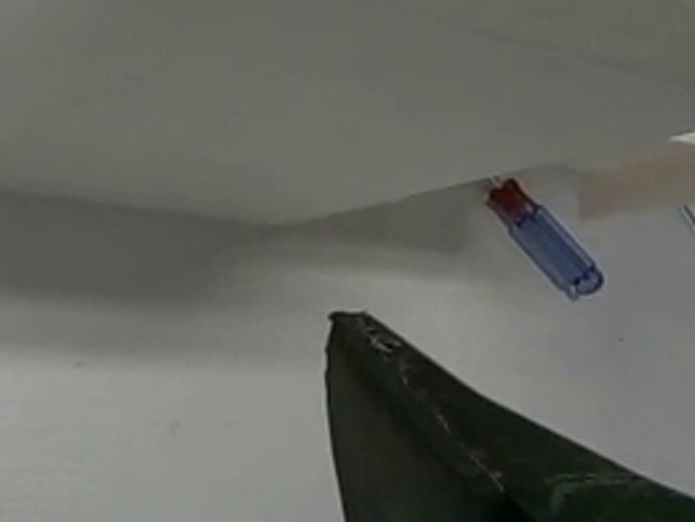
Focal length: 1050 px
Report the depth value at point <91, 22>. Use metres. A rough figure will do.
0.23 metres
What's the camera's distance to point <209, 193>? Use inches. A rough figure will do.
15 inches
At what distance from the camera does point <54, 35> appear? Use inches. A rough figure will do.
9 inches
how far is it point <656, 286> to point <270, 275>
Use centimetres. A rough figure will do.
25 centimetres
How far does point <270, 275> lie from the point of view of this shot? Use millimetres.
461 millimetres
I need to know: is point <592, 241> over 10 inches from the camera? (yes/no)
yes
